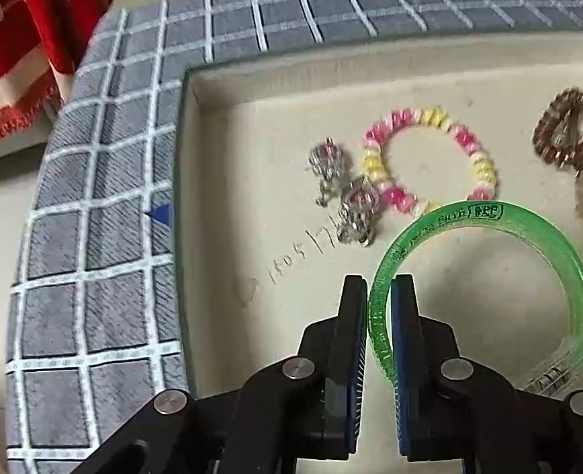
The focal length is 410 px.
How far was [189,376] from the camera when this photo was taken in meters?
0.13

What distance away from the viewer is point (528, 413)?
65mm

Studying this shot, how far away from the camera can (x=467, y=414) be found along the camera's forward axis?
0.07 meters

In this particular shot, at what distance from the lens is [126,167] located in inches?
8.89

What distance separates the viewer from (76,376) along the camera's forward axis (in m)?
0.17

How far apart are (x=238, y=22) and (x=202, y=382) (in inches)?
10.22

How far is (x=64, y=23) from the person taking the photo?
0.56m

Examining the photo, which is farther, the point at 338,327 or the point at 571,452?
the point at 338,327

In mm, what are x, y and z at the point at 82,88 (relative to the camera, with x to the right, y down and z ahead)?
(-158, -99, 261)

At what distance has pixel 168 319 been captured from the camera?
7.05 inches

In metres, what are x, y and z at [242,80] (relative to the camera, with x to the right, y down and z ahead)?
(-0.030, -0.085, 0.219)

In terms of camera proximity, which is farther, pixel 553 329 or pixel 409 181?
pixel 409 181

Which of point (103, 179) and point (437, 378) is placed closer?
point (437, 378)

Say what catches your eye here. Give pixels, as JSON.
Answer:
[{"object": "green bangle", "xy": [570, 266]}]

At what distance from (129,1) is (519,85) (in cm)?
44.8

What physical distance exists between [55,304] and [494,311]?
8.11 inches

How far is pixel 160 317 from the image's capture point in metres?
0.18

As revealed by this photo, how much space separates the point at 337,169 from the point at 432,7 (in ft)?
0.63
